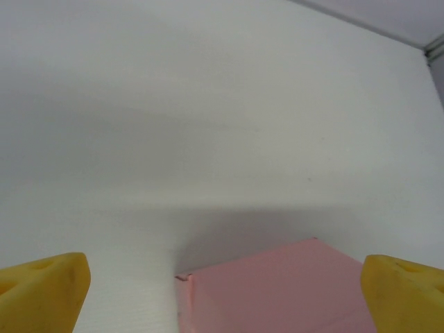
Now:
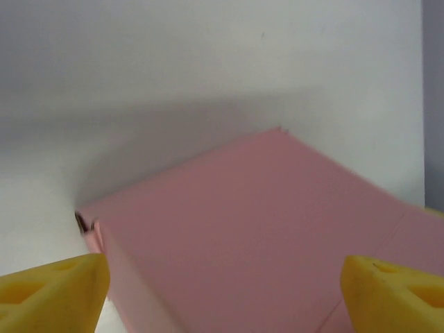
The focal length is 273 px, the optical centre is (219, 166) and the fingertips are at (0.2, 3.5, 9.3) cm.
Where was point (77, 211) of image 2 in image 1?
[175, 275]
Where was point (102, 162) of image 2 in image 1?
[193, 246]
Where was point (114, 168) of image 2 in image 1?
[200, 251]
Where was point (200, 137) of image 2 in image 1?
[256, 239]
